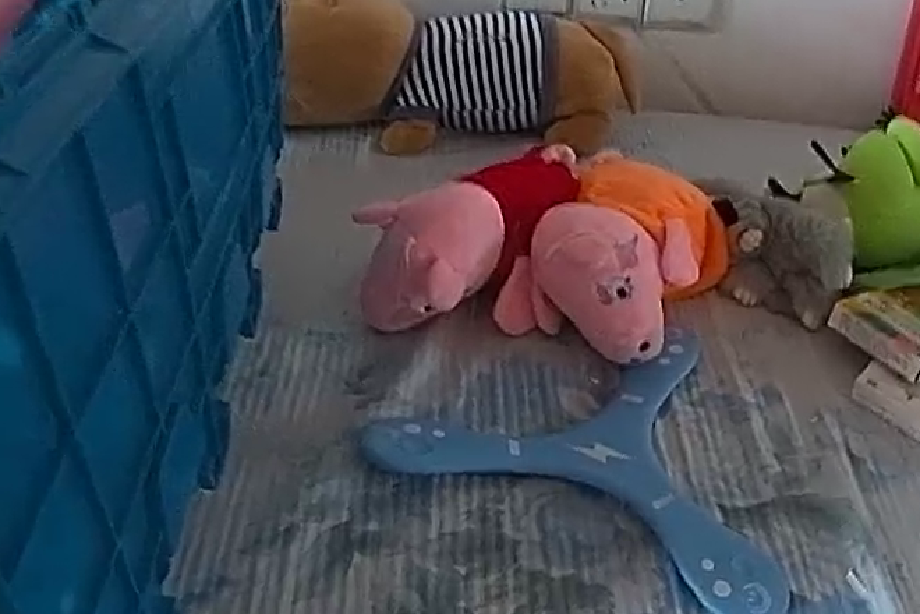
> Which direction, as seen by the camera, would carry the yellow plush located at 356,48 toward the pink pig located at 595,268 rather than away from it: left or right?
Right.
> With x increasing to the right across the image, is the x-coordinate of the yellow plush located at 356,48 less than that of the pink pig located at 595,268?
Yes.
